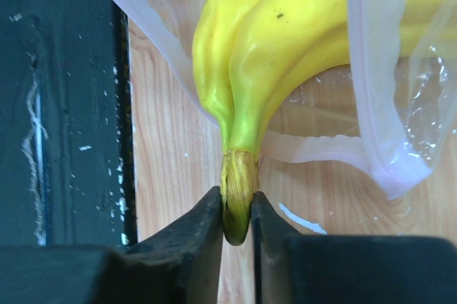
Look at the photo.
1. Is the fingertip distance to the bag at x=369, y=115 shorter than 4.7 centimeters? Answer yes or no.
no
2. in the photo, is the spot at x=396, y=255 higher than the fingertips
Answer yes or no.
no
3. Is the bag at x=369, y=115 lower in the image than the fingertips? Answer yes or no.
no
